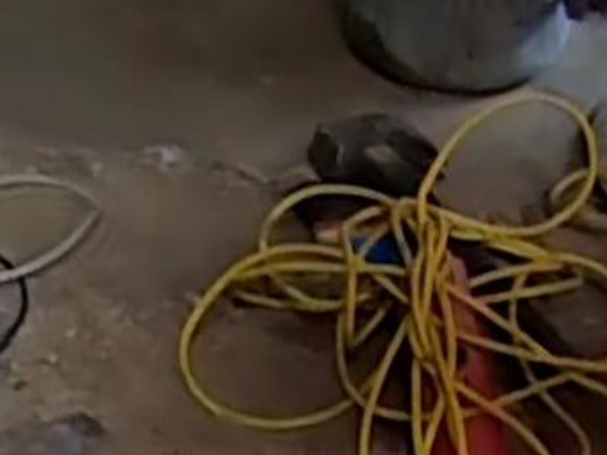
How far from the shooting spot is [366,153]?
3.099 feet

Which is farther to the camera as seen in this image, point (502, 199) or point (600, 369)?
point (502, 199)

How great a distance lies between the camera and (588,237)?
37.81 inches

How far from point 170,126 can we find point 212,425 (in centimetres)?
24.8

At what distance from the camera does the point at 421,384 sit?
0.809 meters

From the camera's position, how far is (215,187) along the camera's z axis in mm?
981

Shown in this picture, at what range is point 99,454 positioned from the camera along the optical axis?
0.826m

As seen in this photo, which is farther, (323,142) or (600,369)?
(323,142)

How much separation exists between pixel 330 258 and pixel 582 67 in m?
0.257

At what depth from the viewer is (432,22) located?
0.942 metres

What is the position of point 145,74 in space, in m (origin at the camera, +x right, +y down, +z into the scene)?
(-0.119, -0.115, 0.976)

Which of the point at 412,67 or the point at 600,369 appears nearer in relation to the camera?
the point at 600,369

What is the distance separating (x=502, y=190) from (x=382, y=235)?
12.3 centimetres

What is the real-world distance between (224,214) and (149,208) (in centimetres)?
5.7

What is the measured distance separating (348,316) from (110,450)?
183 mm

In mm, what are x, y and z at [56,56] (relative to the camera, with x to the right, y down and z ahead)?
(-186, -129, 977)

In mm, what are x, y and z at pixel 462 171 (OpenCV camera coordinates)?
(118, -41, 955)

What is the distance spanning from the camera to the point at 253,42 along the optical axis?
38.84 inches

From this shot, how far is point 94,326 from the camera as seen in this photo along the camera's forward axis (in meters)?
0.901

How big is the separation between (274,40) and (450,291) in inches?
10.01

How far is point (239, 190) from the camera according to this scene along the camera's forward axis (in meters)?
0.981
